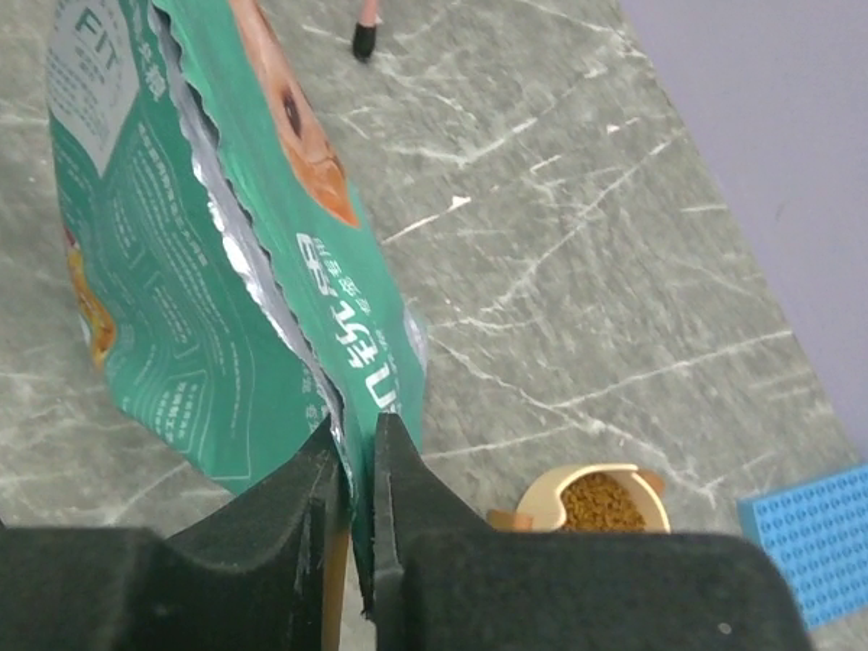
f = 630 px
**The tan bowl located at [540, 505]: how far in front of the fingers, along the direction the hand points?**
Approx. 13.5 centimetres

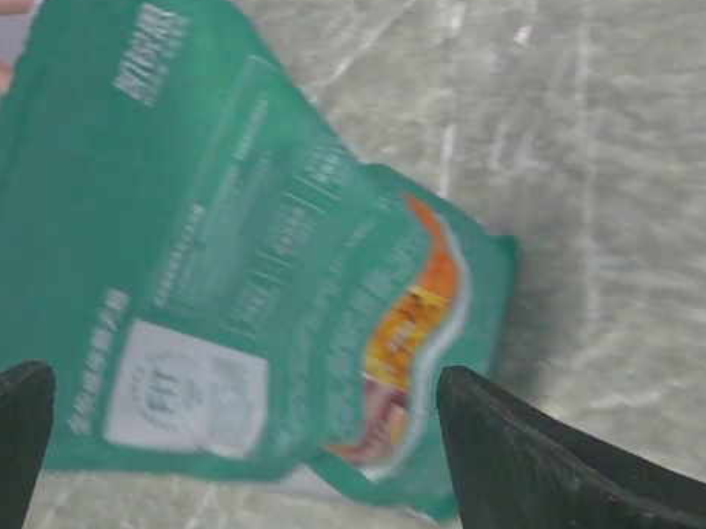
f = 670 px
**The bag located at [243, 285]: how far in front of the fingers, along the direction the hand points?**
Approx. 12.0 centimetres

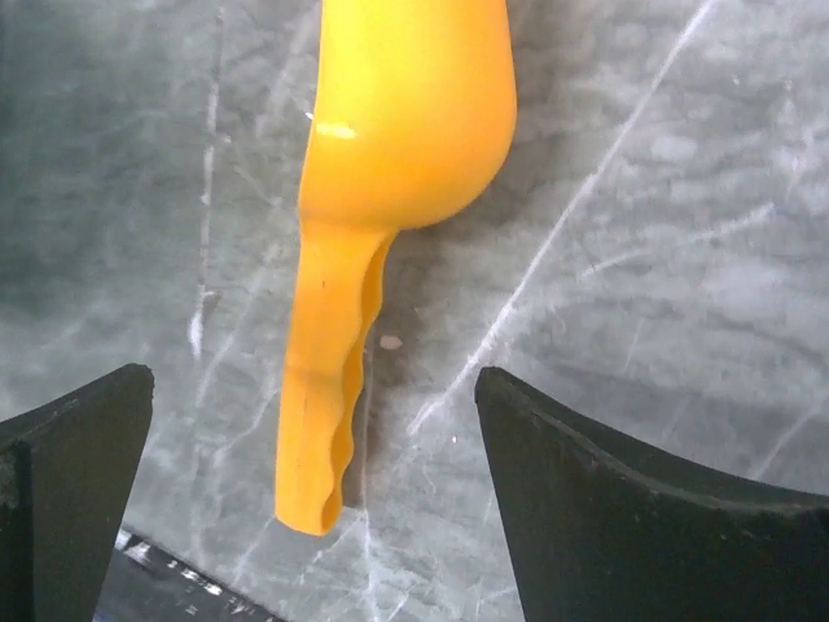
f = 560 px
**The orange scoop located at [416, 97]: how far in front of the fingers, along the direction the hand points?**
Approx. 3.3 centimetres

